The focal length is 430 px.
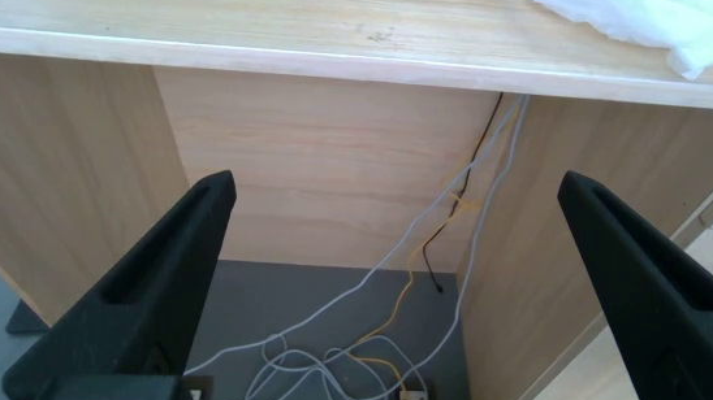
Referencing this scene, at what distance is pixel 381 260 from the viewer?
1271 mm

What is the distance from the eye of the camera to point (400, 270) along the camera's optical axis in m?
1.302

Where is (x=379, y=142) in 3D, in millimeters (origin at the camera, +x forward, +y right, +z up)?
(966, 51, 128)

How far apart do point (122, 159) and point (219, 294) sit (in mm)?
579

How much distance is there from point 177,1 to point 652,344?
1.179 feet

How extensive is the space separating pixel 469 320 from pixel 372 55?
99.8 cm

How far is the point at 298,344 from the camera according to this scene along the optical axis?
3.798 ft

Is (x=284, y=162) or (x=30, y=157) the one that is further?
(x=284, y=162)

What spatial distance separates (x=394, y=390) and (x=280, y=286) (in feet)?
1.404

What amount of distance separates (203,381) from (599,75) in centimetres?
110.5

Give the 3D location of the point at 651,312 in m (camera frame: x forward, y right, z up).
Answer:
(0.091, 0.063, -0.024)

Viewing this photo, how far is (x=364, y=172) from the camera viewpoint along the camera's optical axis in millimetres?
1034

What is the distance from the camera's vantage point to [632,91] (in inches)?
11.16

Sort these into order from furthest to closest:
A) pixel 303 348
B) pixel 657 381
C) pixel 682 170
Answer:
pixel 303 348 → pixel 682 170 → pixel 657 381

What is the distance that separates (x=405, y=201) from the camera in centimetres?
109.8

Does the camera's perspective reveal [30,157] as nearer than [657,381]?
No

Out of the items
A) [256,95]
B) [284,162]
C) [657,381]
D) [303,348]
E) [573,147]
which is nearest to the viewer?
[657,381]

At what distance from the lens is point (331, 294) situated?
1.253 meters

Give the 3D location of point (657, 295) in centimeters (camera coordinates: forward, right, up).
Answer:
(8.9, 6.3, -2.0)

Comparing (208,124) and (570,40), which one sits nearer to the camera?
(570,40)

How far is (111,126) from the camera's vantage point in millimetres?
743

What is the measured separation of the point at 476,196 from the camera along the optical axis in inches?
41.67

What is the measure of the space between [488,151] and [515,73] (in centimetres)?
69.4
